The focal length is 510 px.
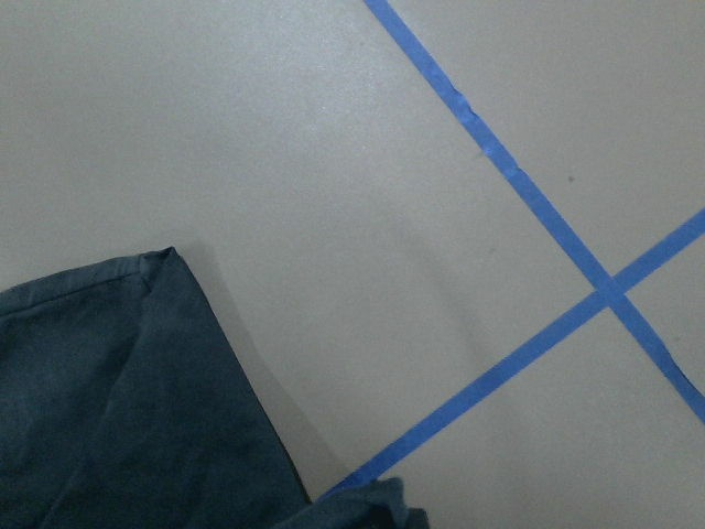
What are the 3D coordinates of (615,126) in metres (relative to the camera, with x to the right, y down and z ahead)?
(0.137, -0.072, 0.266)

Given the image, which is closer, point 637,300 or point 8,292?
point 637,300

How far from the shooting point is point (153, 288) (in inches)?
10.95

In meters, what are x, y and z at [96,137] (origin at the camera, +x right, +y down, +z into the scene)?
(-0.150, -0.073, 0.297)

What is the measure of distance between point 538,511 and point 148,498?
0.657ft

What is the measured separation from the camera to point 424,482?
0.865 ft

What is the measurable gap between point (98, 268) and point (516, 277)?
0.743 ft

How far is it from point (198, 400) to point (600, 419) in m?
0.21

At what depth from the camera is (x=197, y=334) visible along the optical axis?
0.27m

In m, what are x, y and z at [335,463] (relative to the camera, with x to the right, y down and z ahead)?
(-0.010, 0.106, 0.269)

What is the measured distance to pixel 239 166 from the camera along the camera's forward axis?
28.6cm

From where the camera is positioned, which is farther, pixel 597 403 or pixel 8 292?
pixel 8 292

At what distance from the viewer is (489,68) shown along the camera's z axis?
275 mm

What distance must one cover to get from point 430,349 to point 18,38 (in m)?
0.31

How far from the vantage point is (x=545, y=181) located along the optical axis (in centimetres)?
26.8

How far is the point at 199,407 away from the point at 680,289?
254 mm

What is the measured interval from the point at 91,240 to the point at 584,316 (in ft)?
0.89

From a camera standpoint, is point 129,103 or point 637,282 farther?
point 129,103

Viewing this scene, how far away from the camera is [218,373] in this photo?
0.885 ft

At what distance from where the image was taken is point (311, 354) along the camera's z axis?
274 millimetres

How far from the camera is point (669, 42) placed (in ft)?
0.87
